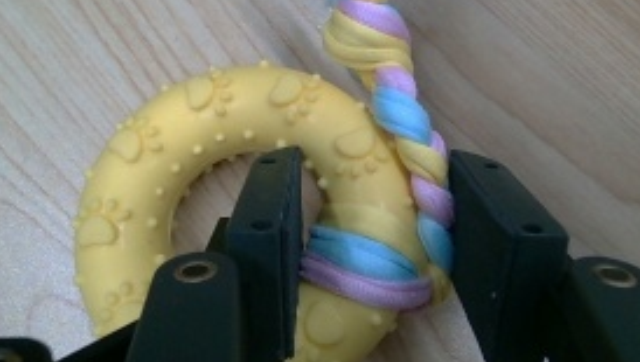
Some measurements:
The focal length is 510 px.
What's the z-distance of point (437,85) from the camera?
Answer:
roughly 12.6 centimeters
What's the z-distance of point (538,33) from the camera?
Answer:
roughly 13.0 centimeters
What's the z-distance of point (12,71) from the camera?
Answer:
roughly 13.3 centimeters
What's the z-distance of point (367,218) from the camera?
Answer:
roughly 8.3 centimeters
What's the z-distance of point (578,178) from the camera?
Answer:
roughly 11.7 centimeters
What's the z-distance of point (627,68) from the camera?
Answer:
roughly 12.5 centimeters
